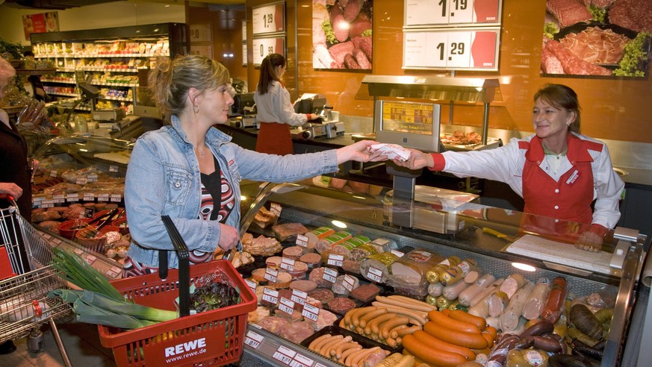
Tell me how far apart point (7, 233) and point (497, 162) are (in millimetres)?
3024

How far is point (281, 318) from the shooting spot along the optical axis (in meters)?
2.52

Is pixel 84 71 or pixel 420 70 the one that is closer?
pixel 420 70

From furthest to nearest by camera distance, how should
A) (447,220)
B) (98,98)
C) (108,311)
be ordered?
(98,98)
(447,220)
(108,311)

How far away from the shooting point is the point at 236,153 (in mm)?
2416

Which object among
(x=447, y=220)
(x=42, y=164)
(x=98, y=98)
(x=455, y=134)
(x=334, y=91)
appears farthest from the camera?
(x=98, y=98)

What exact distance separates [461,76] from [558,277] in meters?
4.89

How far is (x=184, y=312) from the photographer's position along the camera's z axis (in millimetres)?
1745

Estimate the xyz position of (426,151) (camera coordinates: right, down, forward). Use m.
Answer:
(0.67, -0.21, 3.43)

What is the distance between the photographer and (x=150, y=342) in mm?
1642

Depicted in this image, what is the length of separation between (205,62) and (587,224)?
183 cm

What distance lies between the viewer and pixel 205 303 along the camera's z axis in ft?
6.09

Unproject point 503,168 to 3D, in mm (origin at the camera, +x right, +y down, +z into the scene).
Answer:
(1082, -94, 3143)

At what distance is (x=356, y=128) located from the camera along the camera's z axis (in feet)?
26.6

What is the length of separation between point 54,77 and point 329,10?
10.7 metres

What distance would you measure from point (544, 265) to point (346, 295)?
982 mm

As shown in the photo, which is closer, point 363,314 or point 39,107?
point 363,314

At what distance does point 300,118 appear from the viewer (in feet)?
22.4

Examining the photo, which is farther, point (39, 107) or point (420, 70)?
point (420, 70)

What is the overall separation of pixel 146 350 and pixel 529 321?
60.9 inches

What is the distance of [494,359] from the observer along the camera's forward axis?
1886 millimetres

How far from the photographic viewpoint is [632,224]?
483 cm

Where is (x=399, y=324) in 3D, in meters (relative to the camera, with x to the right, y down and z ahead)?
(0.33, 0.63, 2.30)
